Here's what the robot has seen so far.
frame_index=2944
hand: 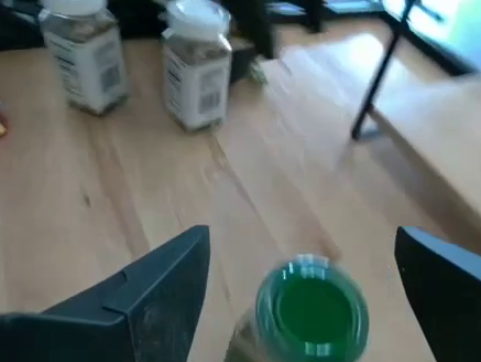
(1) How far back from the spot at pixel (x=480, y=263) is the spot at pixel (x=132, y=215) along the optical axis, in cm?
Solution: About 20.2 centimeters
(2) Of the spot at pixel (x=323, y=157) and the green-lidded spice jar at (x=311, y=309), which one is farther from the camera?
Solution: The spot at pixel (x=323, y=157)
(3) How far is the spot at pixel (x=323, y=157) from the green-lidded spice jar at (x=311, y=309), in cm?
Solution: About 22.5 centimeters
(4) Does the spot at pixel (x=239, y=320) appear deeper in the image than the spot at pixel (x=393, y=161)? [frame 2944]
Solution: No
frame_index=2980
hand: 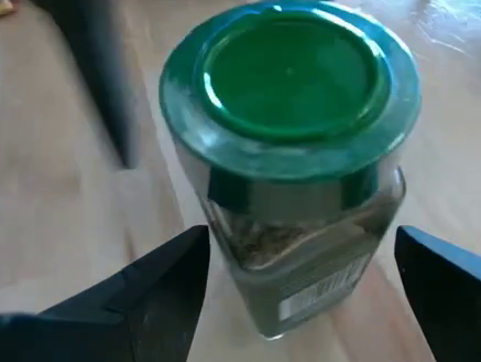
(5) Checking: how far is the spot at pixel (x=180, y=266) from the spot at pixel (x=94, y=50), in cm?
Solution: About 7.4 centimeters
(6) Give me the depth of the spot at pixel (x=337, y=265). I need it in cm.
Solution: About 9.6 centimeters
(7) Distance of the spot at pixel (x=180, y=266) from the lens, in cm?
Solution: About 8.2 centimeters
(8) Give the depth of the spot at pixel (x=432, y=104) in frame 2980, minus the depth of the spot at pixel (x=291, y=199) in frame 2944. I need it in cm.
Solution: -11.2 centimeters
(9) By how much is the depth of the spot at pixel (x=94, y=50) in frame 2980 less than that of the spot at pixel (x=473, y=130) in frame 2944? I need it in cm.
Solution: 21.0 centimeters
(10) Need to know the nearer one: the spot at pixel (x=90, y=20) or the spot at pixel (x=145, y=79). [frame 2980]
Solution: The spot at pixel (x=90, y=20)
